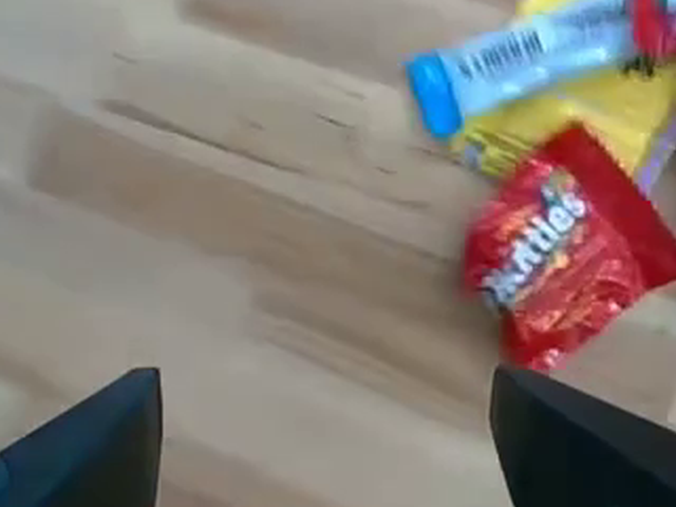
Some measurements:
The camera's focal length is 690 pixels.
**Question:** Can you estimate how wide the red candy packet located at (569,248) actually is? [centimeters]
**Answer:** Roughly 7.0 cm

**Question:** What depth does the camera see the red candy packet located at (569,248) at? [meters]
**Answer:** Roughly 0.261 m

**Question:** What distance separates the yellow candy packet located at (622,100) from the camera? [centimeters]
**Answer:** Roughly 25.9 cm

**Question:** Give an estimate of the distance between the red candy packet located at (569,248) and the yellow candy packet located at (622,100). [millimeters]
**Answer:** Roughly 59 mm

